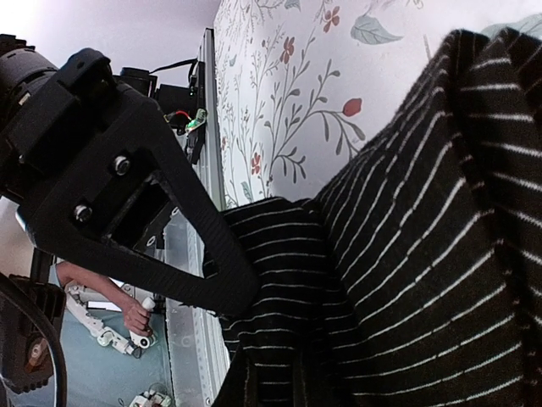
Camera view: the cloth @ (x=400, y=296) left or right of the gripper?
right
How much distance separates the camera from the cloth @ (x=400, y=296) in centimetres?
6.1 cm
